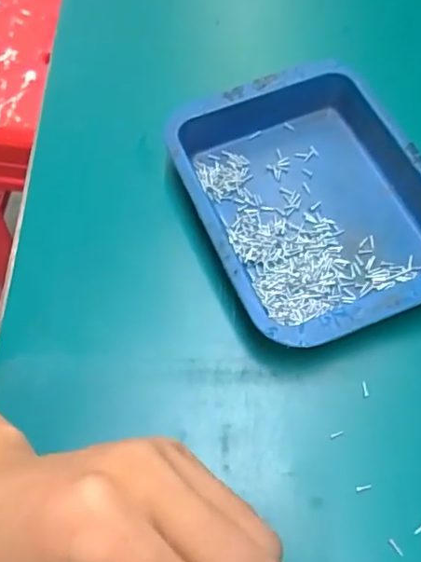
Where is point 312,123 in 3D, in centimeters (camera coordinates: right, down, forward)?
(6.1, -9.4, 34.7)

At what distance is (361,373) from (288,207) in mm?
99

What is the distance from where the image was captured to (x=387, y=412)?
0.857 ft

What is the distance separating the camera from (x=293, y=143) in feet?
1.10

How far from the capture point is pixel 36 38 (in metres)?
0.77

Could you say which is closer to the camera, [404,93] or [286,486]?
[286,486]

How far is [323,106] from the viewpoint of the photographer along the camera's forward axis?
34.3cm

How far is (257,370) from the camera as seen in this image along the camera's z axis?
0.28 m

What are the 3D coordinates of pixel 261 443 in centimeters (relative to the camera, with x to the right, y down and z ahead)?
(2.4, 7.5, 26.0)

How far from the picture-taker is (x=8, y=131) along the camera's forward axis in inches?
27.77

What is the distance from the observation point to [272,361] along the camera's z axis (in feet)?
0.93

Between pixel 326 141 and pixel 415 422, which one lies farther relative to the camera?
pixel 326 141

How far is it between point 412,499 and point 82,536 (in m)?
0.16

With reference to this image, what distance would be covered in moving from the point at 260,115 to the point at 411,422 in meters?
0.19

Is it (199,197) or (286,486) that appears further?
(199,197)

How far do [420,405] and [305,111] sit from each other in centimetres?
18.3

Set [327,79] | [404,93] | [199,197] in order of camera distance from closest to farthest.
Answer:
[199,197] < [327,79] < [404,93]

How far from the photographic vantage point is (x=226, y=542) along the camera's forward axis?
0.477ft

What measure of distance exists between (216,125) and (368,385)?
0.17m

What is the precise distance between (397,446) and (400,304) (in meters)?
0.07

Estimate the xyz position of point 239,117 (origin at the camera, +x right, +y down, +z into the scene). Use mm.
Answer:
(17, -92, 331)

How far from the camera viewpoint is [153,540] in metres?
0.14

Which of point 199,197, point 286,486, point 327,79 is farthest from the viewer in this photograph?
point 327,79
